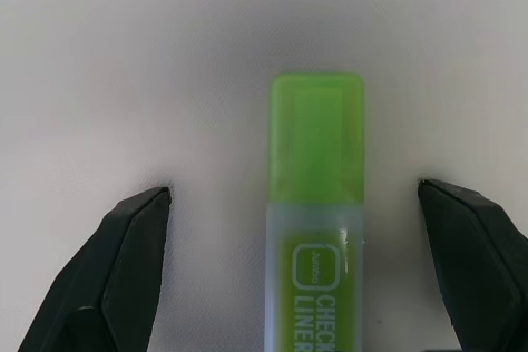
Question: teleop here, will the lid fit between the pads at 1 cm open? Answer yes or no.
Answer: no

